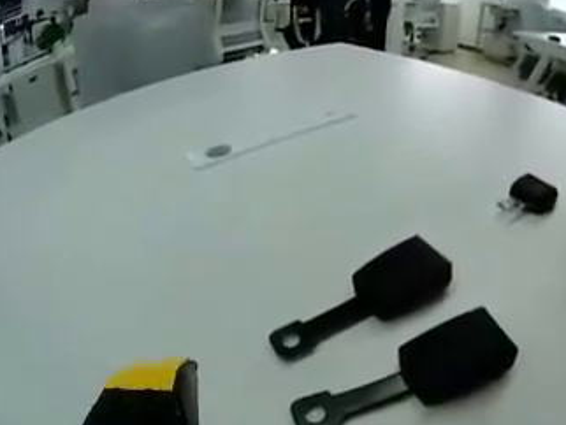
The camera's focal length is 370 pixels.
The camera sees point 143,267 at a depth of 0.376 m.
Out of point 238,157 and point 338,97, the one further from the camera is point 338,97.
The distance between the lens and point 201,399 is 0.251 m.
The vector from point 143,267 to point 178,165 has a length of 0.212 m.
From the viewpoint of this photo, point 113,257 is 0.394 m away.
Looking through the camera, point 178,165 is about 0.547 m away.
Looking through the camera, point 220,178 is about 0.503 m away.
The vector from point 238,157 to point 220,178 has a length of 0.059 m.
